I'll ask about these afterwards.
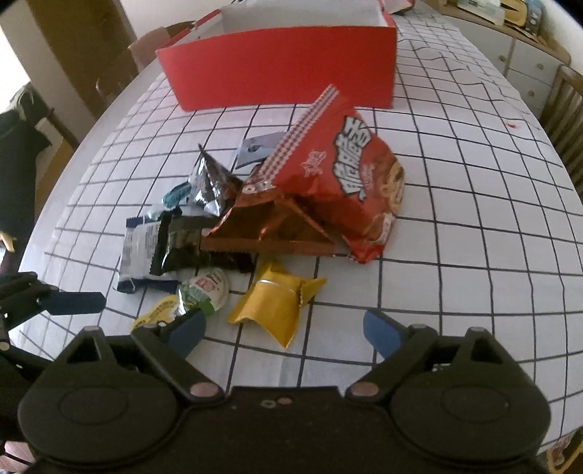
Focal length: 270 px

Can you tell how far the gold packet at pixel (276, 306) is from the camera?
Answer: 168 mm
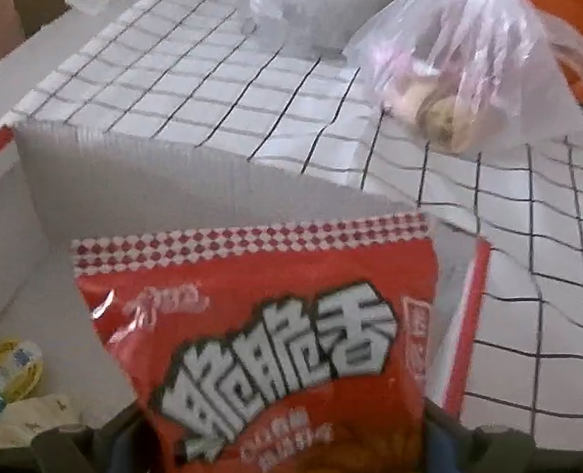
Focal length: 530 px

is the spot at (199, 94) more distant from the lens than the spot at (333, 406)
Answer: yes
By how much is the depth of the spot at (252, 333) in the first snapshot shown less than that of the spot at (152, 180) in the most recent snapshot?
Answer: 98 mm
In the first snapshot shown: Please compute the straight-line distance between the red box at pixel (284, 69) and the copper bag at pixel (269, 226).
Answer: 199 mm
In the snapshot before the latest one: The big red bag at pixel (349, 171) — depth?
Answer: 168 mm
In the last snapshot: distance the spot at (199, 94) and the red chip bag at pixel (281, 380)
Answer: 439 mm
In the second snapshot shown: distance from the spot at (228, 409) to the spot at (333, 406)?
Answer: 22 mm
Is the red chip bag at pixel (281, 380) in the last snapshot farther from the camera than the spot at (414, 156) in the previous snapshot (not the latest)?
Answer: no
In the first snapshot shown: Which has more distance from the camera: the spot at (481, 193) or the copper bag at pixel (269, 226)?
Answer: the spot at (481, 193)
